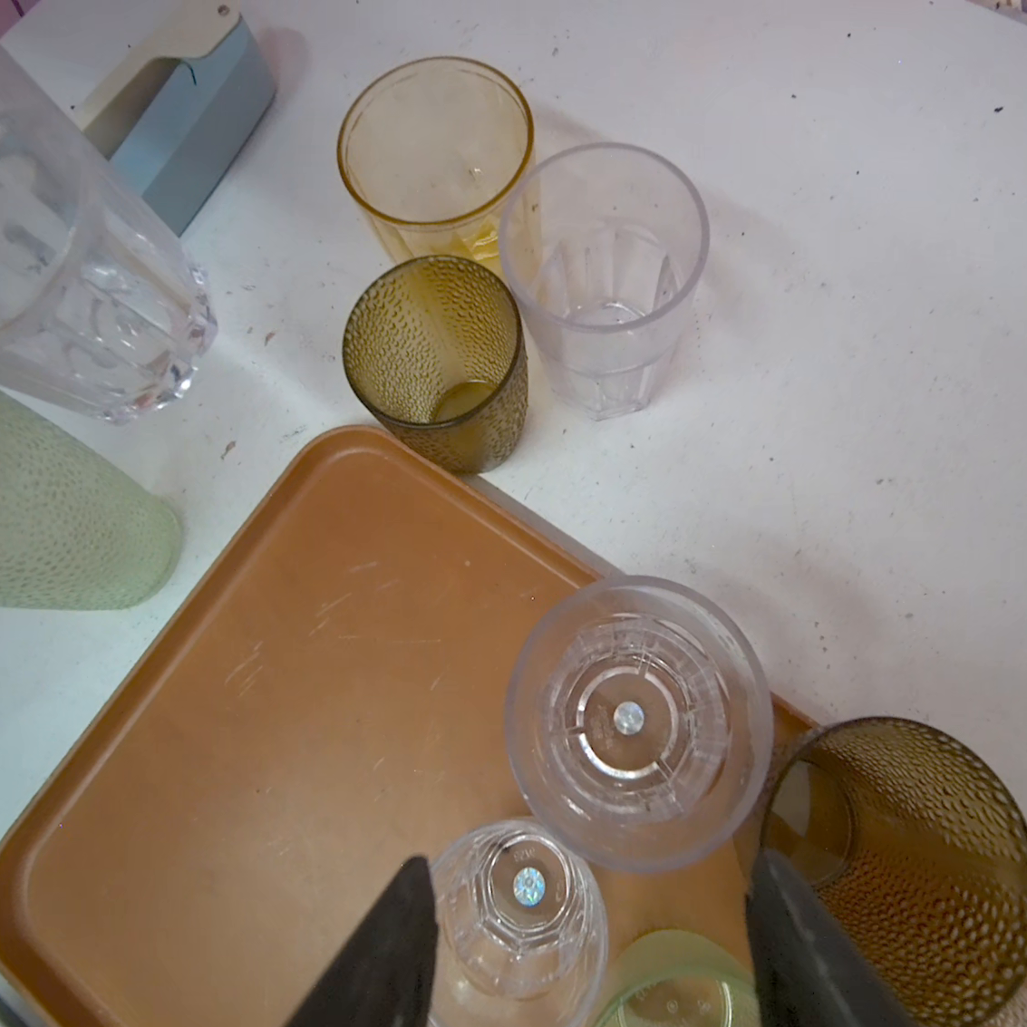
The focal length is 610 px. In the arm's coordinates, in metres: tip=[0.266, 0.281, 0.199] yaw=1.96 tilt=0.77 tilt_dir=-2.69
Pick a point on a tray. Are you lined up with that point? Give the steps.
Tray: at (287, 753)
Where the gripper would land if lowered vertically: (598, 798)
Error right in the picture ≈ -0.142 m
Error up in the picture ≈ 0.017 m
Picture right, in the arm's axes = (cos(yaw), sin(yaw)) = (cos(1.96), sin(1.96)) = (-0.379, 0.925)
Picture up, in the arm's axes = (-sin(yaw), cos(yaw)) = (-0.925, -0.379)
Move = error right * picture right + error up * picture up = -0.142 * (-0.379, 0.925) + 0.017 * (-0.925, -0.379) = (0.038, -0.138) m
New position = tip + move = (0.266, 0.281) + (0.038, -0.138) = (0.304, 0.143) m
Distance to move = sqrt(0.038^2 + (-0.138)^2) = 0.143 m
Lined up (within 0.02 m)? 0.143 >= 0.02, so no
